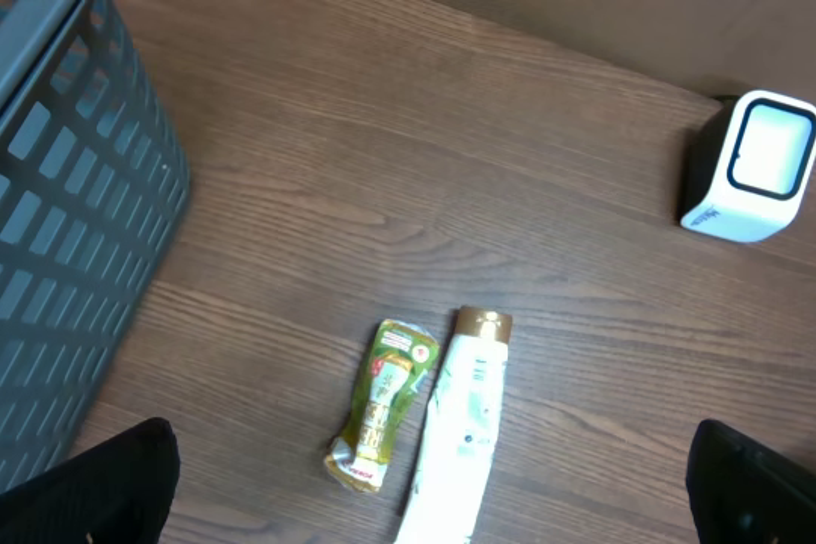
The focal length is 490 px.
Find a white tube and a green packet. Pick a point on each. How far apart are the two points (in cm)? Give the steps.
White tube: at (455, 438), depth ≈ 40.5 cm
Green packet: at (383, 401), depth ≈ 38.3 cm
Gap in the image plane ≈ 6.9 cm
Depth gap = 40.5 - 38.3 = 2.2 cm
Total distance = sqrt(gap in the image plane^2 + depth gap^2) = sqrt(6.9^2 + 2.2^2) = 7.2 cm
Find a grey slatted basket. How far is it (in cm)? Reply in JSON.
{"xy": [30, 227], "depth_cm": 24.1}
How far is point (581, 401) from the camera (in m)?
0.457
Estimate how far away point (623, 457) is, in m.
0.451
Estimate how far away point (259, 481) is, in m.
0.411
